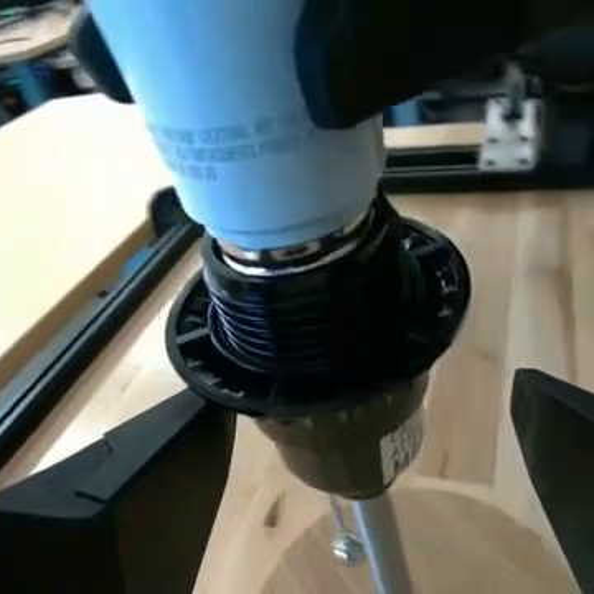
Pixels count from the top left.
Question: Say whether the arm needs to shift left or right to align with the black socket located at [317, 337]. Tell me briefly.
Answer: To reach the black socket located at [317, 337], the hand has to go left.

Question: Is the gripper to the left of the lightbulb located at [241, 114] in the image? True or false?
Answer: False

